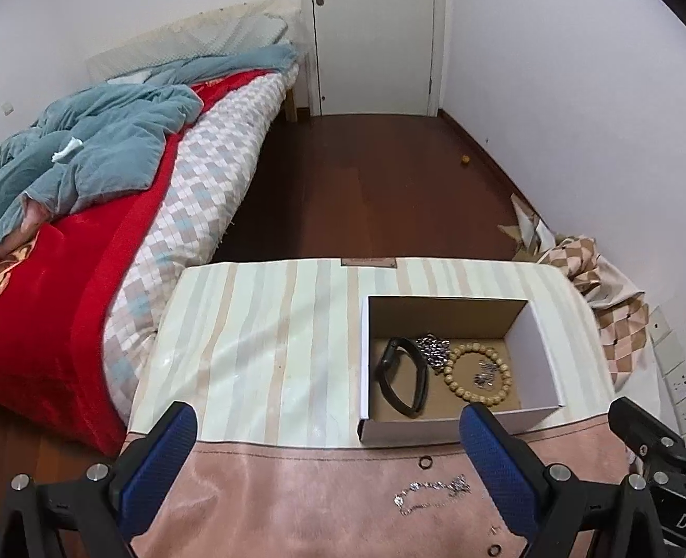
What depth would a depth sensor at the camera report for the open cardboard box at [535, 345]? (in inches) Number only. 10.5
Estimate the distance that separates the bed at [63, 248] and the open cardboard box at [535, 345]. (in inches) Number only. 26.7
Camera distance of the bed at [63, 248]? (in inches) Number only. 15.2
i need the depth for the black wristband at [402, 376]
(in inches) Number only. 12.1
